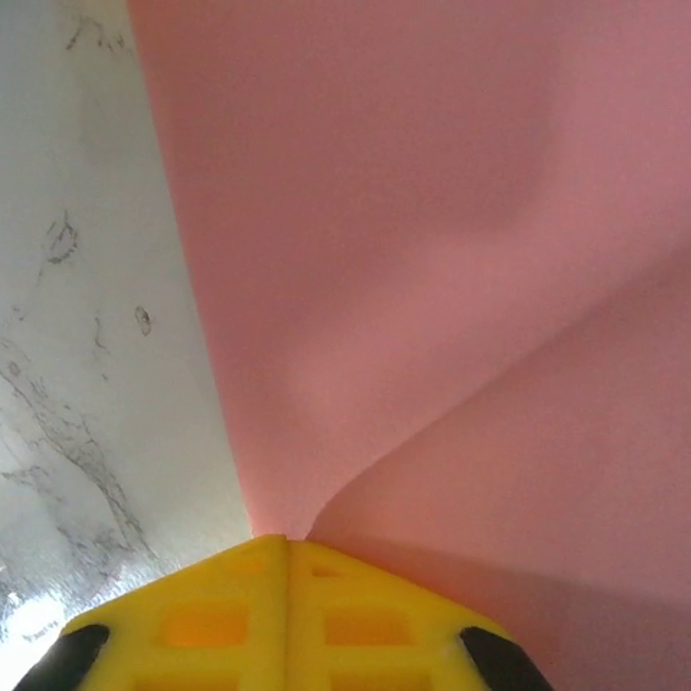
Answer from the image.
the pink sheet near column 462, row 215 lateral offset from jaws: 1.9 centimeters to the right.
